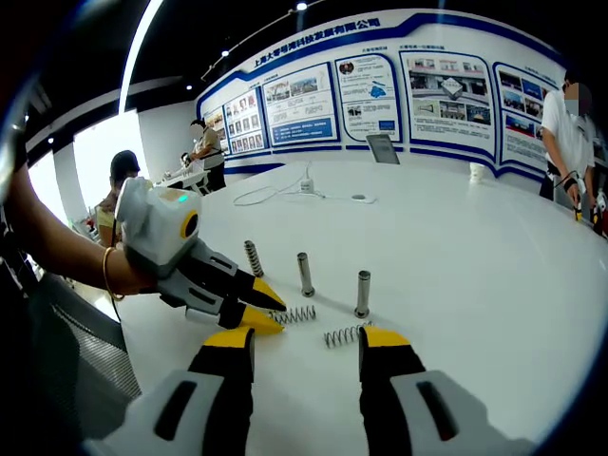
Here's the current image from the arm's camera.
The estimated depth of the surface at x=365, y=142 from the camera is 2.05 meters.
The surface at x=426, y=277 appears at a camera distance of 0.23 meters.
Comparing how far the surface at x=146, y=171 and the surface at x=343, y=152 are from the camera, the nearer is the surface at x=343, y=152.
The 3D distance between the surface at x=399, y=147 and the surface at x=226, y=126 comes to 3.17 meters.
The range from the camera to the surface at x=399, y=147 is 1.84 meters.
